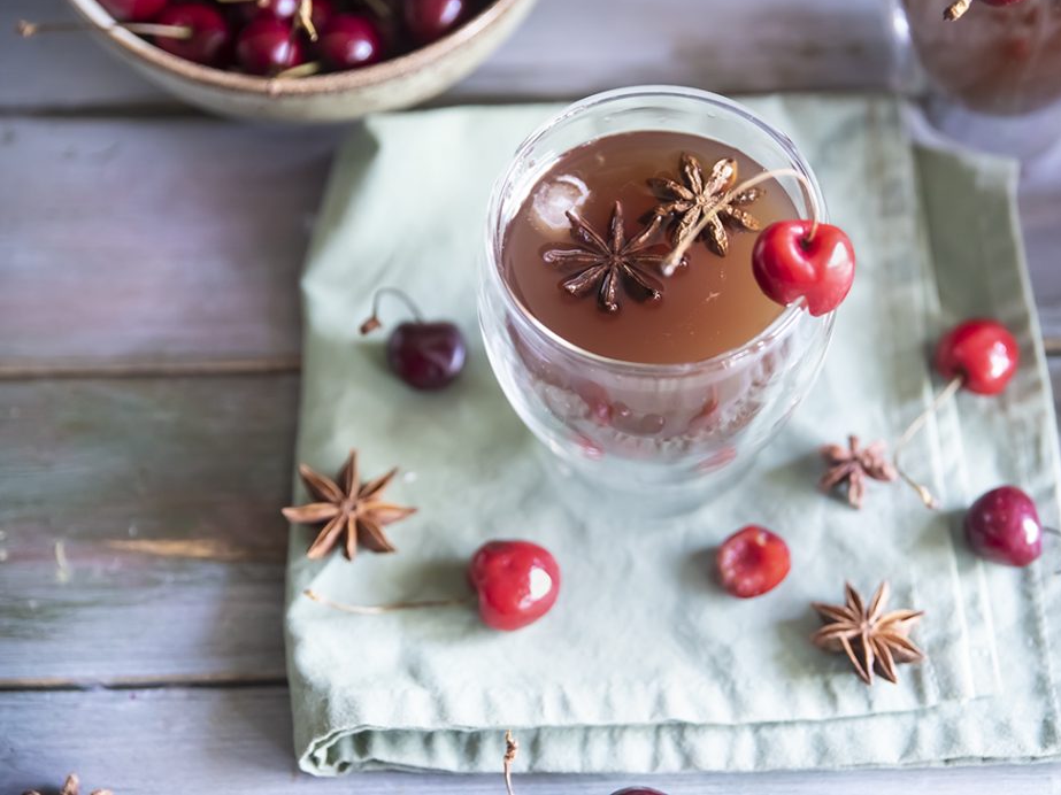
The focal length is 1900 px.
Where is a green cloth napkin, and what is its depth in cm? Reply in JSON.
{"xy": [653, 572], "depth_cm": 50.4}
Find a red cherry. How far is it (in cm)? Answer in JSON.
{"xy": [805, 264], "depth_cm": 42.4}
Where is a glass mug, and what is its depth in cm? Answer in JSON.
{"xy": [647, 401], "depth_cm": 44.8}
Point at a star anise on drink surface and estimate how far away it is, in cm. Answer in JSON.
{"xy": [609, 261], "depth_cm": 45.0}
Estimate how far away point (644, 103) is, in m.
0.477
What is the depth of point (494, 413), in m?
0.526
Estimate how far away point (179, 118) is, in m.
0.577
